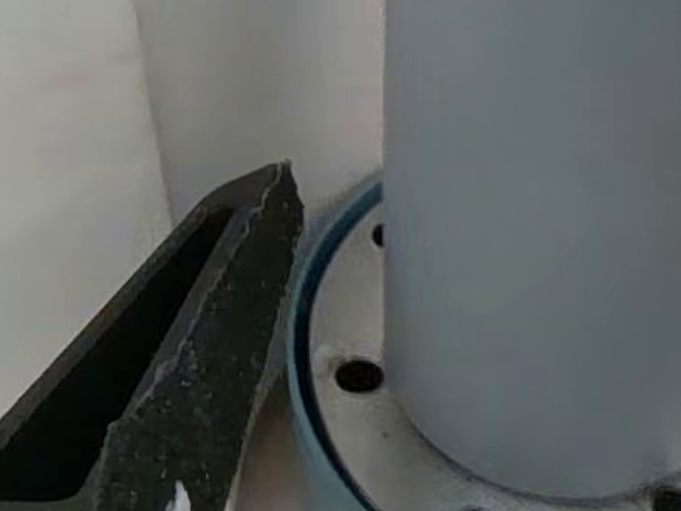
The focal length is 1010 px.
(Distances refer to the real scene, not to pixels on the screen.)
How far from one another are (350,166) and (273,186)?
0.069 m

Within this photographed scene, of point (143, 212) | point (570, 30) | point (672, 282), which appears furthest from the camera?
point (143, 212)

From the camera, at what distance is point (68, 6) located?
0.112 m

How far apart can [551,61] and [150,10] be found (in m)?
0.048

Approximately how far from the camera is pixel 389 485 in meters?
0.154

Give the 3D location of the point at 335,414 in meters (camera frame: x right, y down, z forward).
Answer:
(0.000, 0.025, 0.164)

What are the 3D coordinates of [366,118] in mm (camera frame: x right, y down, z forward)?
(5, -26, 196)

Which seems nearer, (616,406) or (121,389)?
(121,389)

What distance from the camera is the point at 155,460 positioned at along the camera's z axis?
3.54 inches

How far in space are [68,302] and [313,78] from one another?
0.053m

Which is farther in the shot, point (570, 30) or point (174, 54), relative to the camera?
point (174, 54)

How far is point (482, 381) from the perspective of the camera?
0.450 ft

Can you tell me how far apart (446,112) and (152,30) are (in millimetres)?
35

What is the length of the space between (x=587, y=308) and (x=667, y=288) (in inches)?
0.39

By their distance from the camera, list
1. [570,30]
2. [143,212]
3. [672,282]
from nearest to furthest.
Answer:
1. [570,30]
2. [672,282]
3. [143,212]

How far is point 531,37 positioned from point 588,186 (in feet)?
0.059

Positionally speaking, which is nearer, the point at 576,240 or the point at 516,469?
the point at 576,240

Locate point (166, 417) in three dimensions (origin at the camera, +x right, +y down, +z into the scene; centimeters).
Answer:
(-1.4, 1.4, 9.3)

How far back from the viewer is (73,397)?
9.4 cm

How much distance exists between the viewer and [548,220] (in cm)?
11.1

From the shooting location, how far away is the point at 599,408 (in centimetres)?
13.2

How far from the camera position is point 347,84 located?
7.13 inches

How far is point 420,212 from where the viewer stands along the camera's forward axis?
12.7 cm
